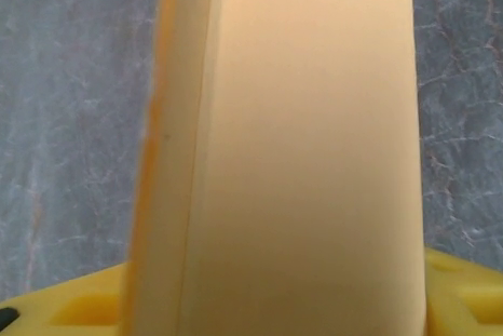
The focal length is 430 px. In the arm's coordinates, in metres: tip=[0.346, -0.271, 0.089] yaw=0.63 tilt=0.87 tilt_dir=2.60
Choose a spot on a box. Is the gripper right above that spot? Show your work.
Box: pixel (304, 118)
Going straight down, the gripper lands at: (382, 259)
Error right in the picture ≈ 0.021 m, ignoring height (the point only appears left of the landing spot because of the viewpoint)
Error up in the picture ≈ 0.020 m
Picture right, in the arm's axes = (cos(yaw), sin(yaw)) = (cos(0.63), sin(0.63)) = (0.808, 0.589)
Picture up, in the arm's axes = (-sin(yaw), cos(yaw)) = (-0.589, 0.808)
Move = error right · picture right + error up · picture up = 0.021 · (0.808, 0.589) + 0.020 · (-0.589, 0.808) = (0.005, 0.029) m
New position = tip + move = (0.346, -0.271) + (0.005, 0.029) = (0.351, -0.242) m
Distance to move = √(0.005² + 0.029²) = 0.029 m
Lined up (within 0.02 m)? 0.029 ≥ 0.02, so no
